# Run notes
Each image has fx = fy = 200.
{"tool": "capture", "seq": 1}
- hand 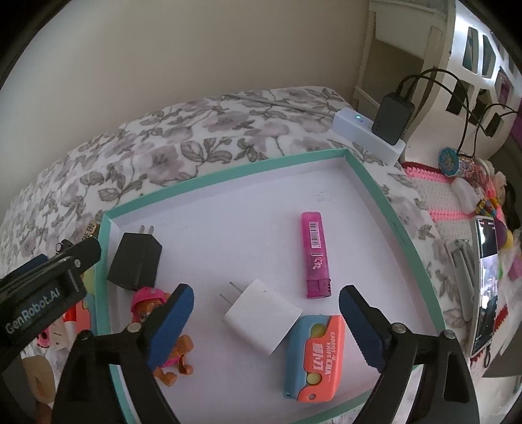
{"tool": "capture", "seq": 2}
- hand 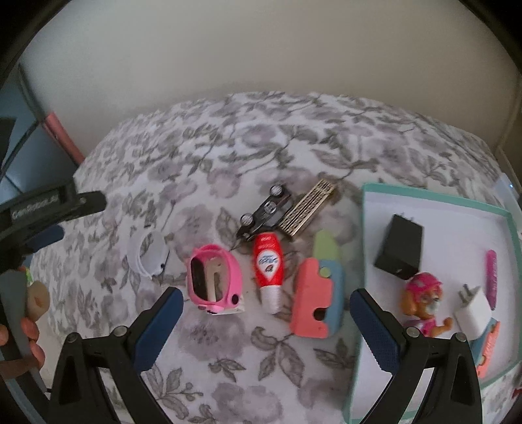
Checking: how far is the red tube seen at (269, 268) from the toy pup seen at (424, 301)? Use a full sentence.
The toy pup seen at (424, 301) lies at a distance from the red tube seen at (269, 268) of about 5.6 inches.
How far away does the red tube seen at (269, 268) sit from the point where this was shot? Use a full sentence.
From the lens, the red tube seen at (269, 268) is about 7.0 inches away.
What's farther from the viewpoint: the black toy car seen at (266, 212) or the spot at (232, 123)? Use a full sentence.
Of the black toy car seen at (266, 212) and the spot at (232, 123), the camera is farther from the spot at (232, 123).
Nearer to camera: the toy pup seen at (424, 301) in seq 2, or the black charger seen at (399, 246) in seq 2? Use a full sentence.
When the toy pup seen at (424, 301) in seq 2 and the black charger seen at (399, 246) in seq 2 are compared by distance to the camera, the closer is the toy pup.
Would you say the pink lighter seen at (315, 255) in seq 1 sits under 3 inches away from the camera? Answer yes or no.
No.
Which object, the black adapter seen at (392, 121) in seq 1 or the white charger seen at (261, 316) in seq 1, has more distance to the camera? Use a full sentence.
From the camera's viewpoint, the farther of the black adapter seen at (392, 121) in seq 1 and the white charger seen at (261, 316) in seq 1 is the black adapter.
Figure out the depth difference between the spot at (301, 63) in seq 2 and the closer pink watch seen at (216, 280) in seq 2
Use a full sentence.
The range offset of the spot at (301, 63) in seq 2 beyond the pink watch seen at (216, 280) in seq 2 is 6.2 inches.
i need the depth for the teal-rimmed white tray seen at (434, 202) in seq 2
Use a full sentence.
From the lens, the teal-rimmed white tray seen at (434, 202) in seq 2 is about 7.0 inches away.
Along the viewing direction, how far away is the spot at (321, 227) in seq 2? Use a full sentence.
Measured from the camera, the spot at (321, 227) in seq 2 is 8.2 inches away.
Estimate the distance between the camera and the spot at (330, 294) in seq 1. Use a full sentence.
The distance between the lens and the spot at (330, 294) in seq 1 is 5.9 inches.
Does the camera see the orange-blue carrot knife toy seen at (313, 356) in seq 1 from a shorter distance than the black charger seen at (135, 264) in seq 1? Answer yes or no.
Yes.
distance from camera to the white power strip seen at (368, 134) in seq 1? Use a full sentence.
The camera is separated from the white power strip seen at (368, 134) in seq 1 by 9.2 inches.
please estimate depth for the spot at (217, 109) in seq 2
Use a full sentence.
The spot at (217, 109) in seq 2 sits 15.3 inches from the camera.
